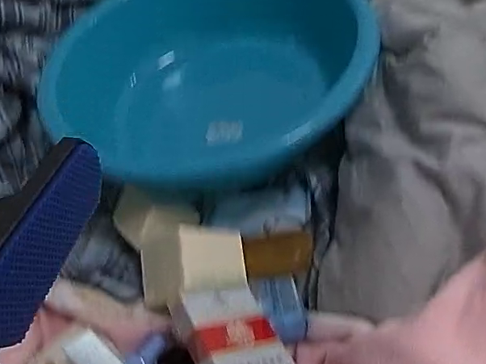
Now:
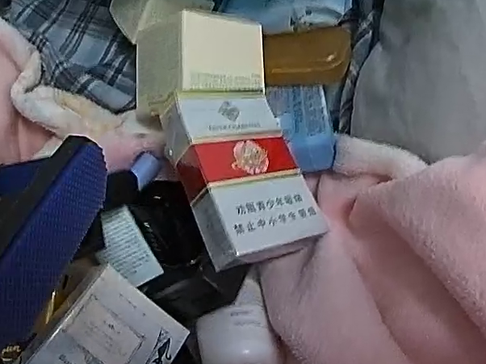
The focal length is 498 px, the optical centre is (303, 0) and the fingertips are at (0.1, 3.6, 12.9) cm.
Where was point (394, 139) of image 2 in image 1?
[350, 310]
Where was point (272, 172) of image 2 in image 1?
[257, 342]
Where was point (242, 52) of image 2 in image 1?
[227, 255]
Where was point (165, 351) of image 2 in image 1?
out of view
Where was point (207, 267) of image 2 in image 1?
out of view
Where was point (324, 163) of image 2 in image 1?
[299, 333]
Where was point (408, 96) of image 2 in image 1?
[358, 279]
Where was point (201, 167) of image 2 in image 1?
[203, 342]
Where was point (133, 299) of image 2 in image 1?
out of view
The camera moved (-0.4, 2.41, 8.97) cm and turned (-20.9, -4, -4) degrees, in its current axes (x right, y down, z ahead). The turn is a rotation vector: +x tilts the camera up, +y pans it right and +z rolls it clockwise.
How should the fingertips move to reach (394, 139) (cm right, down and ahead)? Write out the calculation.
In image 1: (350, 310)
Lens distortion: too large to triangulate
Estimated depth: about 23.6 cm
Right of the camera: about 4.5 cm
Down from the camera: about 6.9 cm
Offset = (right, down, depth) - fingertips = (4.5, 6.9, 23.6) - (0.1, 3.6, 12.9) = (4.4, 3.3, 10.7) cm
Is that point where the fingertips would close? no
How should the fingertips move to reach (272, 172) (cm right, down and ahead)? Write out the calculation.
In image 1: (257, 342)
Lens distortion: too large to triangulate
Estimated depth: about 22.8 cm
Right of the camera: about -1.5 cm
Down from the camera: about 8.3 cm
Offset = (right, down, depth) - fingertips = (-1.5, 8.3, 22.8) - (0.1, 3.6, 12.9) = (-1.6, 4.7, 9.9) cm
Is that point where the fingertips would close? no
